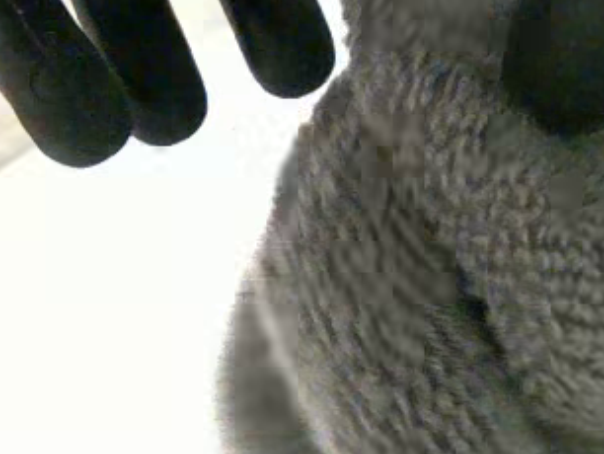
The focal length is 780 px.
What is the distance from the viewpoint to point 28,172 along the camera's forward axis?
0.651m

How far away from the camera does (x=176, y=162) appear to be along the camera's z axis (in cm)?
57.3

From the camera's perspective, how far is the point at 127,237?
1.639 feet

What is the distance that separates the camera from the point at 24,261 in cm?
51.4

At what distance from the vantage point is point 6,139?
690 millimetres

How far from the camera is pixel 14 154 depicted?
27.29 inches

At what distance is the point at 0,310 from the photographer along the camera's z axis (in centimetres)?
47.0

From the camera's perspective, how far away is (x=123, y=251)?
488mm

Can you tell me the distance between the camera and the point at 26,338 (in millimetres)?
440
